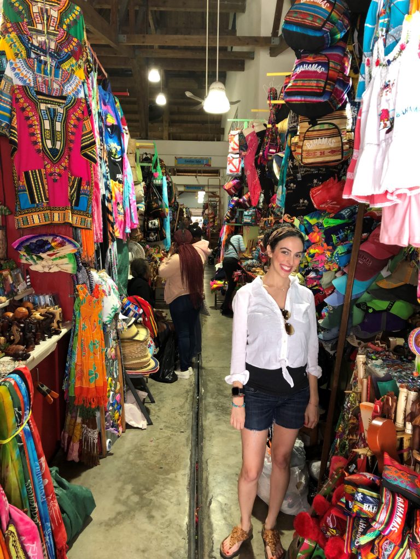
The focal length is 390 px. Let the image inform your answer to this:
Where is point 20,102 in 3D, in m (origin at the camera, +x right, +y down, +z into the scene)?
(-1.18, -1.10, 2.42)

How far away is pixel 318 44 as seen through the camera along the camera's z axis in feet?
7.42

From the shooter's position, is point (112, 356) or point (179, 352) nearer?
point (112, 356)

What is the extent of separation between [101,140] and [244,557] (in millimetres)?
3138

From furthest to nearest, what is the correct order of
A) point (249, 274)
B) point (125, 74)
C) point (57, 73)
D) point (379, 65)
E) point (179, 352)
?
point (125, 74) → point (249, 274) → point (179, 352) → point (57, 73) → point (379, 65)

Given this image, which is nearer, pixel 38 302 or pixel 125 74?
pixel 38 302

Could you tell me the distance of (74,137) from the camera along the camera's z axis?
2605 mm

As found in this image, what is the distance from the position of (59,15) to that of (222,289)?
5493 millimetres

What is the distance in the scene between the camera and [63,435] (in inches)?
113

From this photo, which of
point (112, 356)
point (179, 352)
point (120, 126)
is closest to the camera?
point (112, 356)

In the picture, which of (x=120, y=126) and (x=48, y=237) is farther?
(x=120, y=126)

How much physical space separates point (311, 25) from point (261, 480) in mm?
2749

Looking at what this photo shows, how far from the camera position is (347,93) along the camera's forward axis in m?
2.56

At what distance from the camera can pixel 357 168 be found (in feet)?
4.59

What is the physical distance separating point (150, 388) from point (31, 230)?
231 centimetres

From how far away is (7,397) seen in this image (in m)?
1.46

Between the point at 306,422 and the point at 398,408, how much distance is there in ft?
2.44

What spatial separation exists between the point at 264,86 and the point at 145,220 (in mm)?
2893

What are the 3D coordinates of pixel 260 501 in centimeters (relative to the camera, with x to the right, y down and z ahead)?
(33, 146, 254)

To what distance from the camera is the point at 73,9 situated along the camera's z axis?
2564 mm

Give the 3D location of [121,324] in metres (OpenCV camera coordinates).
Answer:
(-0.75, 0.38, 3.27)

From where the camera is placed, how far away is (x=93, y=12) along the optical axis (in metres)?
5.99

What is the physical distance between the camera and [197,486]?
8.95 feet
